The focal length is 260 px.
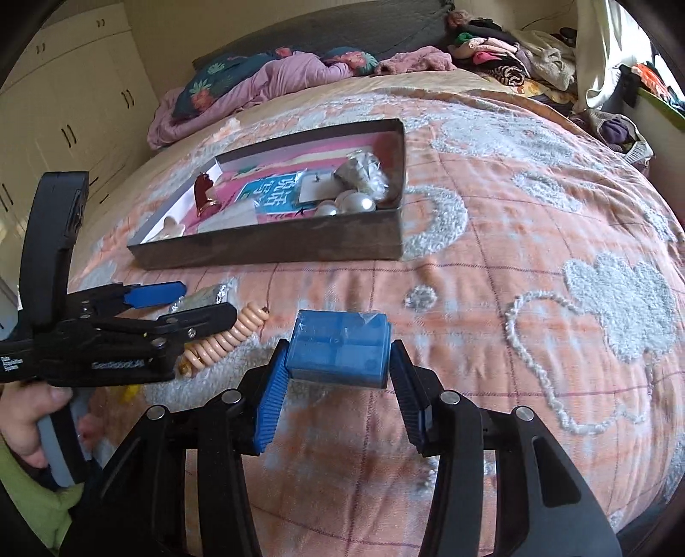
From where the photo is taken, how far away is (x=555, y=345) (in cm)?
10.7

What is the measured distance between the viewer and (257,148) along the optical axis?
1.171ft

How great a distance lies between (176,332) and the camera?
0.386 feet

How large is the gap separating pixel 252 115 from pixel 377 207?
3.400 feet

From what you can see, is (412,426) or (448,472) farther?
(412,426)

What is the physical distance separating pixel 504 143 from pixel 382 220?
0.283 m

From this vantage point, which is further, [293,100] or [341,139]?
[293,100]

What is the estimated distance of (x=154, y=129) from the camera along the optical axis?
1.177m

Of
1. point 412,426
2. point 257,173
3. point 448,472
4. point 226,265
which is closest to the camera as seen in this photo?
point 448,472

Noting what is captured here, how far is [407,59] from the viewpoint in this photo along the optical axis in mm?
986

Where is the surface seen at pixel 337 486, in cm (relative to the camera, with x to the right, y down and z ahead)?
(-0.1, 9.8, 9.8)

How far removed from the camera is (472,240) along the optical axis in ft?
0.547

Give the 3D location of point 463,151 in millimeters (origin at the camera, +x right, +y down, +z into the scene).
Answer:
(150, -159, 267)

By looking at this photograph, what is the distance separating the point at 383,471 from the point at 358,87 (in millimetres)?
1107

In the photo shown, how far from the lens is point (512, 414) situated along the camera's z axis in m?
0.061

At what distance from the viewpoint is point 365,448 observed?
0.109 metres

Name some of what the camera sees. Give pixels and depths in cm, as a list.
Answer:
- small blue plastic box (341, 347): 10.3 cm

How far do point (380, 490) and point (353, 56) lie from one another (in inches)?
64.72
